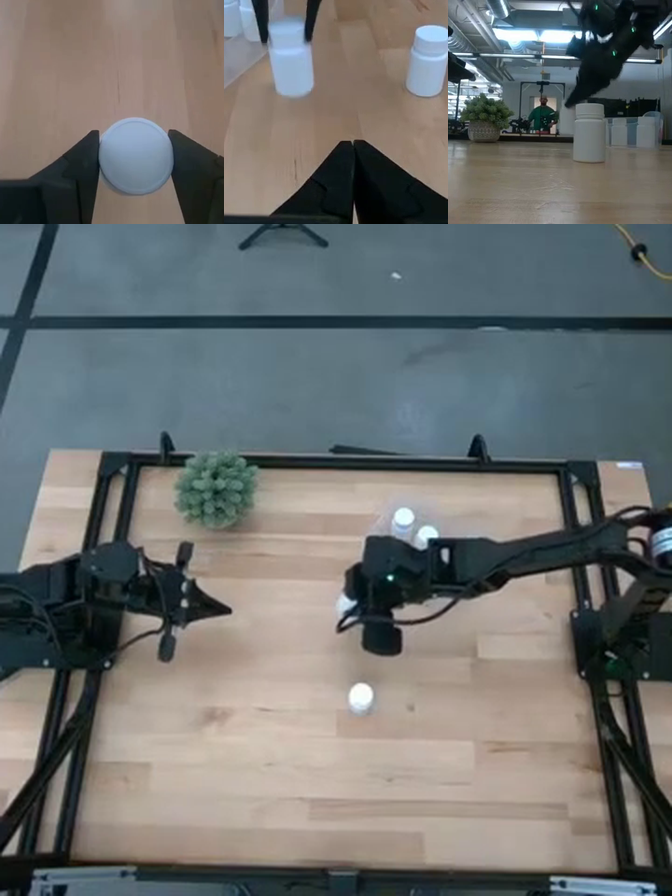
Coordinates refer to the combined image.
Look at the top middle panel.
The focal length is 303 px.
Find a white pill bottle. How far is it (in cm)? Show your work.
Location: (291, 62)
Edges: (285, 17), (295, 96)
Apparent size = √((295 − 285)² + (96 − 17)²) = 80 px
True size ≈ 7.9 cm
Depth = focal length × true size ÷ apparent size = 303 × 7.9 ÷ 80 = 29.9 cm
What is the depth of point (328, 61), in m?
0.412
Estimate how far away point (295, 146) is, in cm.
29.8
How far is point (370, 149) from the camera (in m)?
0.095
